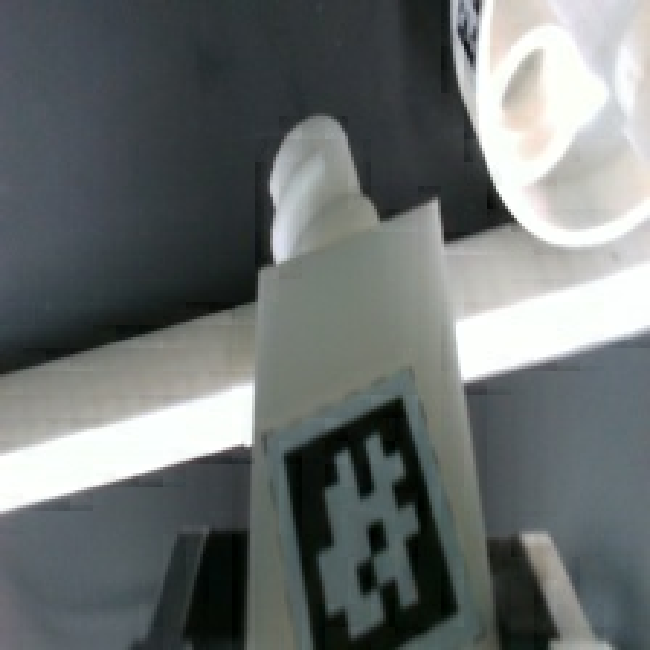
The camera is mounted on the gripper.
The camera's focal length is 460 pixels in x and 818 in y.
Where along the depth axis is point (474, 163), counting from the camera? No need to be exact. Don't use digits. Answer: twenty centimetres
Which object lies further away from the lens, point (73, 195) or point (152, 602)? Answer: point (152, 602)
which is deeper point (50, 396) or point (390, 47) Answer: point (50, 396)
Work out how far point (129, 346) is from the camera's viewpoint. No need to be exact. Don't use digits. Answer: twenty-one centimetres
Checking: how far is point (126, 303) from my camera right now? No need to be exact. Don't use digits. Answer: twenty-one centimetres
Determine the distance from point (129, 346) to point (152, 602). No need to be exact. Don't use digits. Answer: thirteen centimetres
Estimate the distance that separates point (50, 396) and point (73, 195). No need to be exact. Don't use digits. Answer: six centimetres
